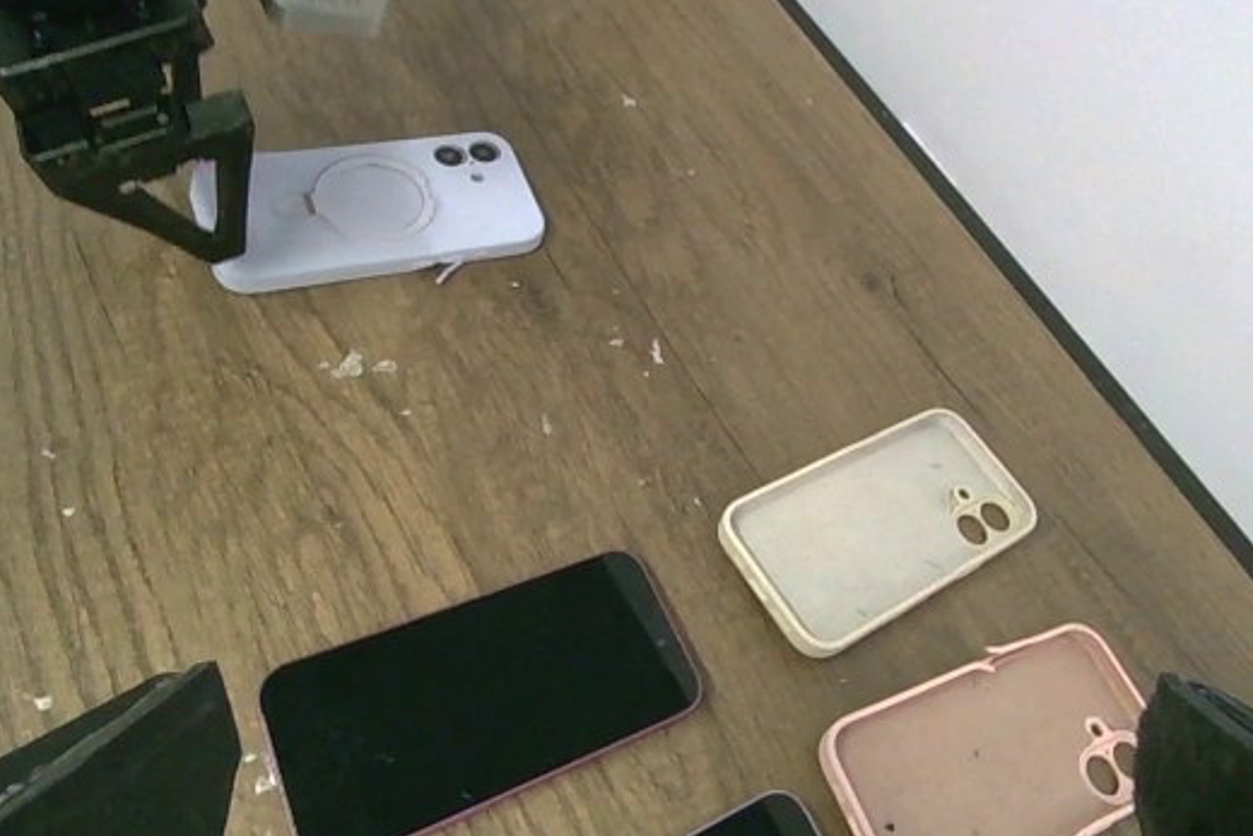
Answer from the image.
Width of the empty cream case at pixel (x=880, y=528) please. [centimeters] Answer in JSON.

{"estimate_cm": 7.8}

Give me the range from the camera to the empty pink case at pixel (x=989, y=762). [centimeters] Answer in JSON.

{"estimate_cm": 37.7}

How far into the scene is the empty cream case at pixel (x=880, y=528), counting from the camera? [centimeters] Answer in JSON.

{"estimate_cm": 42.5}

